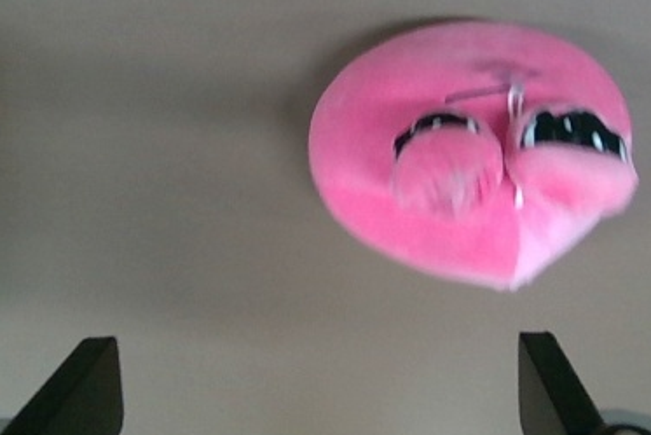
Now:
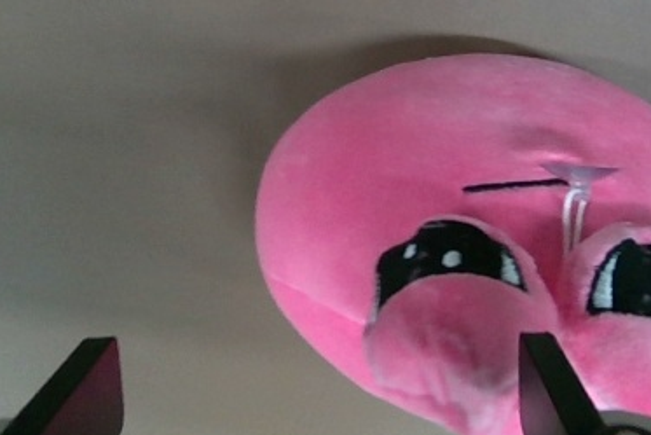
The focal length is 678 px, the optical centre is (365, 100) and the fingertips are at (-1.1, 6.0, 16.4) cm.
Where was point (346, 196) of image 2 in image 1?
[371, 116]
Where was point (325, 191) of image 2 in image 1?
[356, 116]
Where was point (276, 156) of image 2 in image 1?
[320, 105]
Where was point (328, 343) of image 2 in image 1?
[369, 220]
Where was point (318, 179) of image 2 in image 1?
[350, 110]
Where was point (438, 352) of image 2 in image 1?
[432, 168]
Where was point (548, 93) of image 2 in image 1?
[499, 39]
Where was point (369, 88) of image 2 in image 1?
[379, 51]
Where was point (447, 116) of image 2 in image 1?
[432, 59]
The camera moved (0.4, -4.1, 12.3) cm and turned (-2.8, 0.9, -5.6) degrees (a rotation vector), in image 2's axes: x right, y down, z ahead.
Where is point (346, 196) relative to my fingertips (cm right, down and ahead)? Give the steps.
In image 1: (371, 116)
Lens distortion: small
With the camera's turn undone = (371, 116) rotated by (2.8, -0.9, 5.6) degrees = (360, 83)
Parallax in y = 83 − 196 = -113 px
Pixels from centre = 83 − 100 = -17 px
Depth = (focal length × move down − pixels from centre × move ahead) / parallax = (678 × (-4.1) − (-17) × 12.3) / (-113) = (-2779.8 − (-209.1)) / (-113) = -2570.7 / (-113) = 22.7 cm
Right of the camera = (x − centre x) × depth / focal length = (346 − 365) × 22.7 / 678 = -0.6 cm
Down from the camera = (y − centre y) × depth / focal length = (196 − 100) × 22.7 / 678 = 3.2 cm
Offset = (right, down, depth) − fingertips = (-0.6, 3.2, 22.7) − (-1.1, 6.0, 16.4) = (0.5, -2.8, 6.3) cm
If I closed now, would that point be between the fingertips? no
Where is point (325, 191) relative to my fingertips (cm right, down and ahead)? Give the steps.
In image 1: (356, 116)
Lens distortion: small
With the camera's turn undone = (356, 116) rotated by (2.8, -0.9, 5.6) degrees = (345, 81)
Parallax in y = 81 − 191 = -110 px
Pixels from centre = 81 − 100 = -19 px
Depth = (focal length × move down − pixels from centre × move ahead) / parallax = (678 × (-4.1) − (-19) × 12.3) / (-110) = (-2779.8 − (-233.7)) / (-110) = -2546.1 / (-110) = 23.1 cm
Right of the camera = (x − centre x) × depth / focal length = (325 − 365) × 23.1 / 678 = -1.4 cm
Down from the camera = (y − centre y) × depth / focal length = (191 − 100) × 23.1 / 678 = 3.1 cm
Offset = (right, down, depth) − fingertips = (-1.4, 3.1, 23.1) − (-1.1, 6.0, 16.4) = (-0.3, -2.9, 6.7) cm
If I closed now, would that point be between the fingertips? no
